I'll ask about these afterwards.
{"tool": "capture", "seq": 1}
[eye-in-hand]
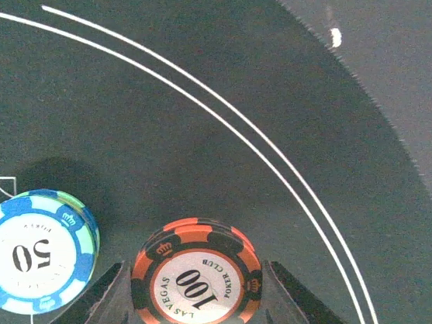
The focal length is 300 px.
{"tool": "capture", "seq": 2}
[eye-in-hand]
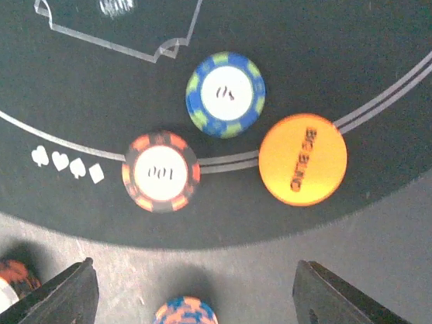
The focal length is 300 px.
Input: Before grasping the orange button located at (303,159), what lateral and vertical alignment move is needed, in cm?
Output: Right 5.9 cm; up 0.5 cm.
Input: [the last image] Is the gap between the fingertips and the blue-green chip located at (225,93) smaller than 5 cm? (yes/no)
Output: No.
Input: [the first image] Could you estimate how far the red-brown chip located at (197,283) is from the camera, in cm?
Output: ~9.0 cm.
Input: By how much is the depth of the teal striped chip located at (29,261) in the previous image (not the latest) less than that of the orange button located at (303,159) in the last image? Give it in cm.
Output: 6.6 cm.
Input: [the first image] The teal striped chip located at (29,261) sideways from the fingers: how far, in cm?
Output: Left 5.6 cm.
